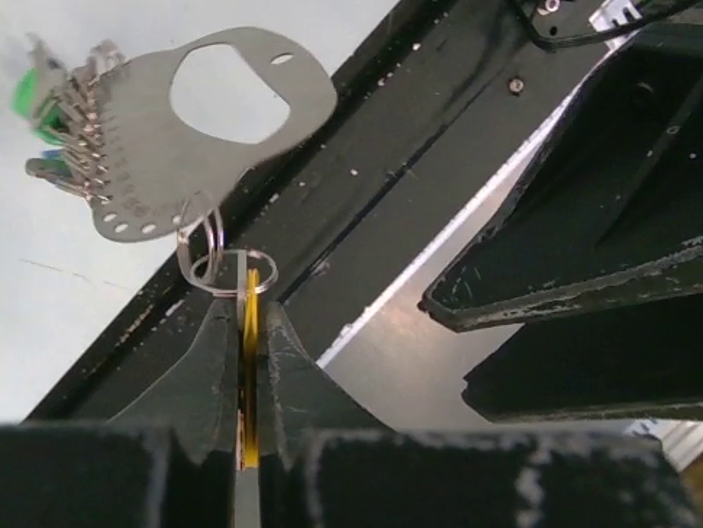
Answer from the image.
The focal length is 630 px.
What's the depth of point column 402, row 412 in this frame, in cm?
Roughly 54.4 centimetres from the viewpoint.
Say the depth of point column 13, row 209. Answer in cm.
That's 34.7 centimetres.
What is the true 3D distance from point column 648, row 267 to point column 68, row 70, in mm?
I get 313 millimetres.
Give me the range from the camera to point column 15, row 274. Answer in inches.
Looks like 14.3 inches.
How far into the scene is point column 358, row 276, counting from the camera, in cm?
Approximately 46.6 centimetres.
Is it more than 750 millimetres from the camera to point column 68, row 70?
no
